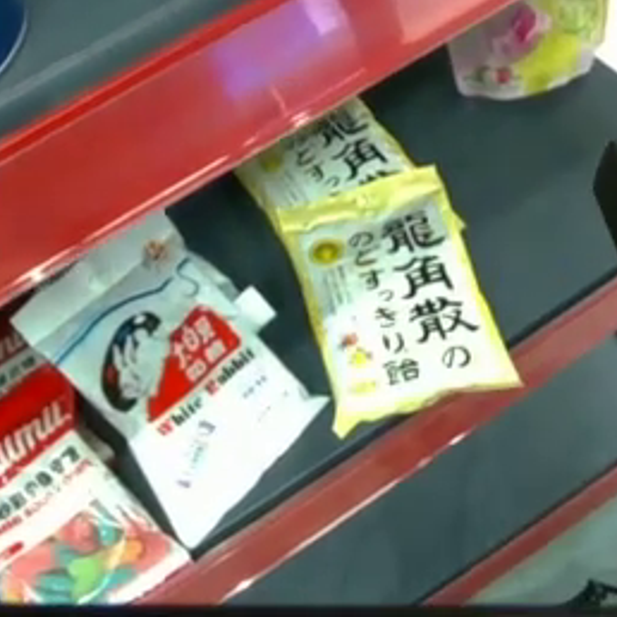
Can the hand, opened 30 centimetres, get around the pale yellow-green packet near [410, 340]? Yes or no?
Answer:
yes
